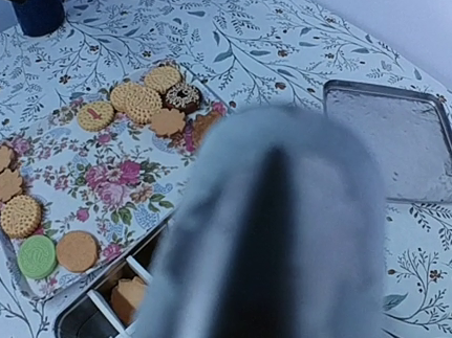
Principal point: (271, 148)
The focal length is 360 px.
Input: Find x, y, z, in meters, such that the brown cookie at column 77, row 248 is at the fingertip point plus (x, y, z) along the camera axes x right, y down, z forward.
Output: [-0.183, 0.043, 0.200]
